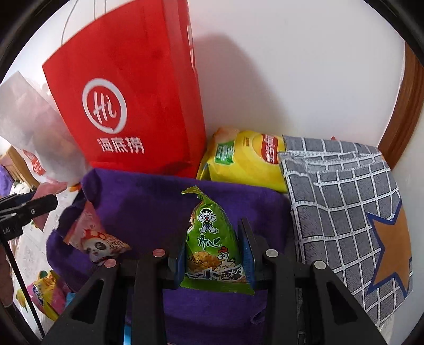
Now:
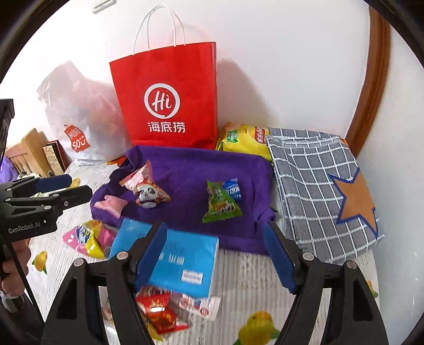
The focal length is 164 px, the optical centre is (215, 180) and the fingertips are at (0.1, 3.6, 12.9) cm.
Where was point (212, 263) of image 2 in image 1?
out of view
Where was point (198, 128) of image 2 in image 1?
[161, 145]
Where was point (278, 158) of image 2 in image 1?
[302, 202]
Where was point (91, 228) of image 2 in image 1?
[44, 289]
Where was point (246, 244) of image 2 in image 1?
out of view
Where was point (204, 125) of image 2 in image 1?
[171, 141]
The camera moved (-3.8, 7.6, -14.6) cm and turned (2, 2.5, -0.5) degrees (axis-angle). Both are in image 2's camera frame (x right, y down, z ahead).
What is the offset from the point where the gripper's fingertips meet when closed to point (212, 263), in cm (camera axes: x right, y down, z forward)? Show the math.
In image 1: out of view, so can't triangulate
Depth by eye ≈ 18.9 cm
Right of the camera ≈ -0.3 cm
Down from the camera ≈ 10.6 cm
Offset = (right, down, depth) - fingertips = (-0.3, 10.6, 18.9) - (0.1, 3.6, 12.9) = (-0.4, 7.0, 6.0) cm
Is that point where the fingertips would close? no
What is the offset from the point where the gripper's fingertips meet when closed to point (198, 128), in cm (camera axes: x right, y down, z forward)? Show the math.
In image 1: (161, 145)
Lens distortion: small
With the camera's turn undone = (161, 145) rotated by (-2, -2.5, 0.5) degrees = (154, 150)
Disparity in x = 154 - 198 = -44 px
Pixels from centre = 154 - 215 = -61 px
Depth = (focal length · move right - pixels from centre · move ahead) / disparity = (164 · (-3.8) - (-61) · (-14.6)) / (-44) = (-623.2 - 890.6) / (-44) = -1513.8 / (-44) = 34.4 cm
Right of the camera ≈ -3.8 cm
Down from the camera ≈ -11.5 cm
Offset = (right, down, depth) - fingertips = (-3.8, -11.5, 34.4) - (0.1, 3.6, 12.9) = (-3.9, -15.1, 21.5) cm
Is that point where the fingertips would close? no
